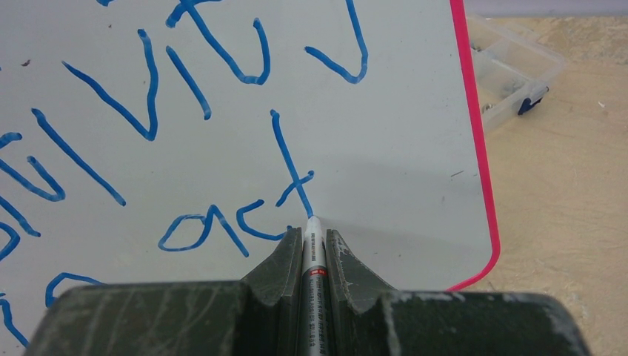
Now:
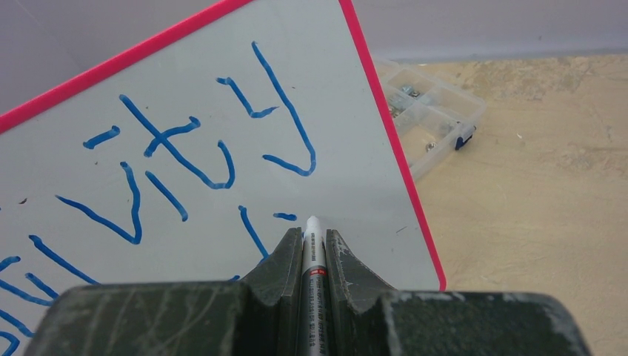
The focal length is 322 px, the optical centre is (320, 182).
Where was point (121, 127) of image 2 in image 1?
out of view
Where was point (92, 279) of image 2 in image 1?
[99, 177]
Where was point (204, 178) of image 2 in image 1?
[234, 66]
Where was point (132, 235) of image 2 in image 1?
[147, 128]
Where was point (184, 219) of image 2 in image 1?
[206, 118]
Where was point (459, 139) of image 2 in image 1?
[526, 100]
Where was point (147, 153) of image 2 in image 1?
[169, 23]
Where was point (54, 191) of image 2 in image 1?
[61, 56]
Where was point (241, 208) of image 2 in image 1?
[273, 113]
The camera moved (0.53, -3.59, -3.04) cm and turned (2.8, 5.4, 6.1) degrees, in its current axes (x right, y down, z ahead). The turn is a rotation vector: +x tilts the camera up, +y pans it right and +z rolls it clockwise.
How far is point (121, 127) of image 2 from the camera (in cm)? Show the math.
In image 1: out of view, so can't triangulate
Estimated depth ≈ 14.5 cm
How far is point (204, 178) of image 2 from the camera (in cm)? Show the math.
In image 1: (234, 66)
Lens distortion: small
Without the rotation = (234, 66) rotated by (-2.8, -5.4, -6.1) degrees = (191, 92)
Parallax in y = 92 − 178 = -86 px
Pixels from centre = 92 − 182 = -90 px
Depth = (focal length × move down − pixels from centre × move ahead) / parallax = (322 × (-3.59) − (-90) × (-3.04)) / (-86) = (-1155.98 − 273.6) / (-86) = -1429.58 / (-86) = 16.6 cm
